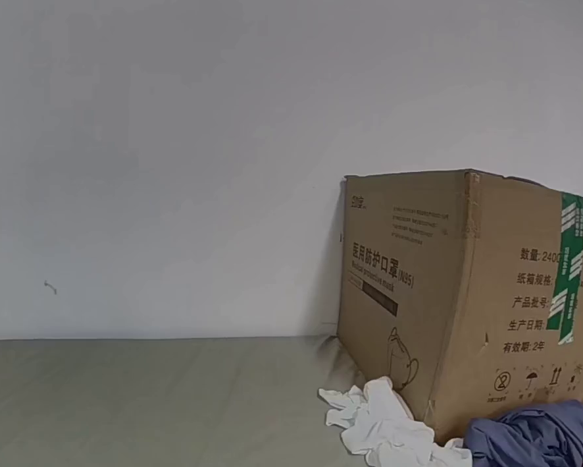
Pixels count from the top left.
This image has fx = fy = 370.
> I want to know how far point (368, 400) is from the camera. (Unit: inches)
26.7 in
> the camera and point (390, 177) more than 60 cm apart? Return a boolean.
true
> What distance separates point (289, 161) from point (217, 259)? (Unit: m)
0.361 m
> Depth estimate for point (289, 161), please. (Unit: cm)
110.0 cm
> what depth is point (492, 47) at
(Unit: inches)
46.3 in
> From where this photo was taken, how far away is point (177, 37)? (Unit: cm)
100.2 cm
